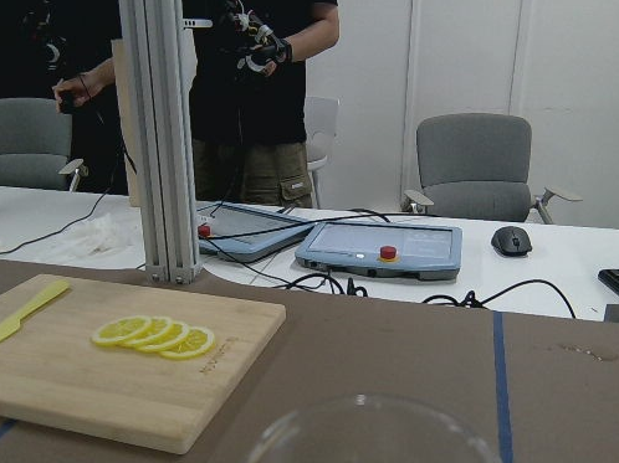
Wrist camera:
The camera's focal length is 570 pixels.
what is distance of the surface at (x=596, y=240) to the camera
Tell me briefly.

Depth: 1.189 m.

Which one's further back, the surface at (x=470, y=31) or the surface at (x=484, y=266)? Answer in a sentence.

The surface at (x=470, y=31) is farther.

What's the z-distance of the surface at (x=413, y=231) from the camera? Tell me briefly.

Looks like 1.157 m.

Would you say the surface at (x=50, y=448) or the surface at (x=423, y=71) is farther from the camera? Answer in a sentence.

It's the surface at (x=423, y=71).

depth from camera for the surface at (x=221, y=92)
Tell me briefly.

Roughly 1.622 m from the viewpoint.

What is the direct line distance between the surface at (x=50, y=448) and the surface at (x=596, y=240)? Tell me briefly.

Best guess: 1.103 m.

